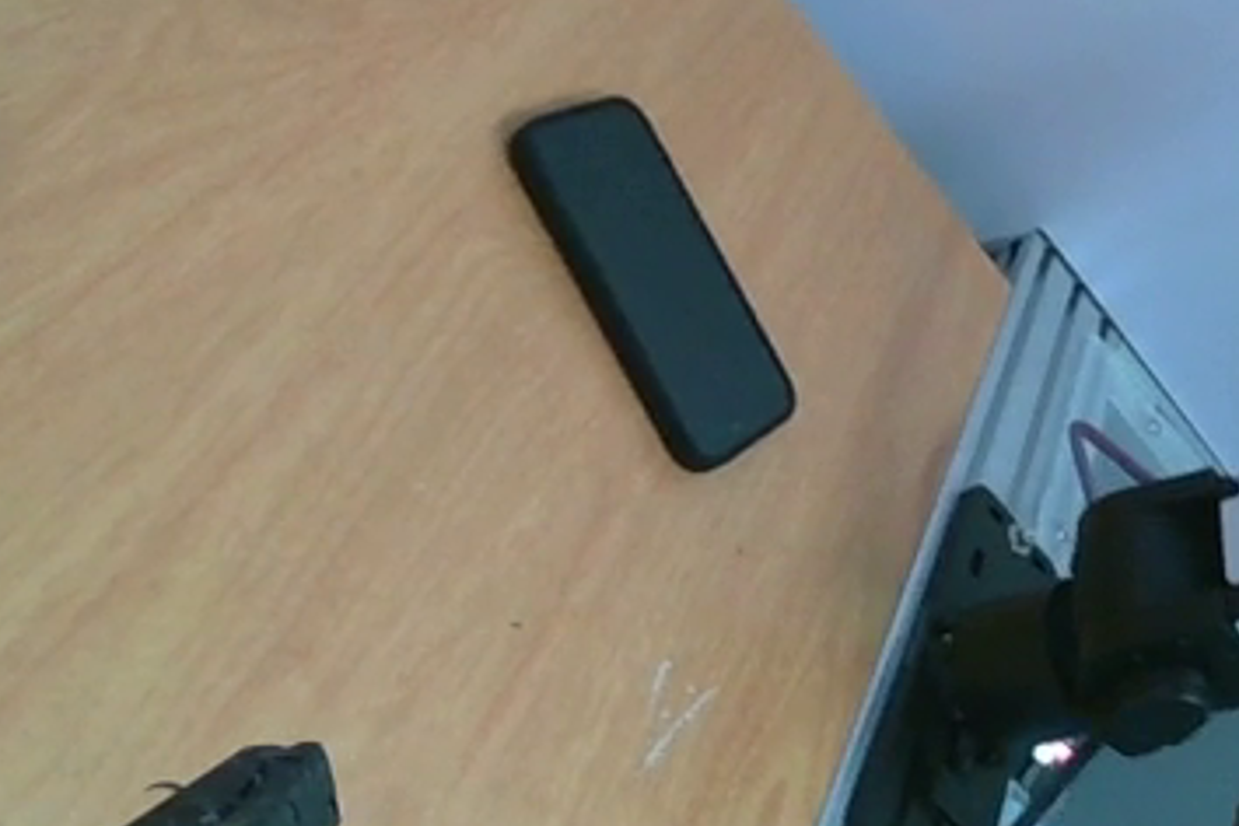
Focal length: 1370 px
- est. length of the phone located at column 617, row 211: 148 millimetres.
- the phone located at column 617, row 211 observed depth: 531 millimetres.
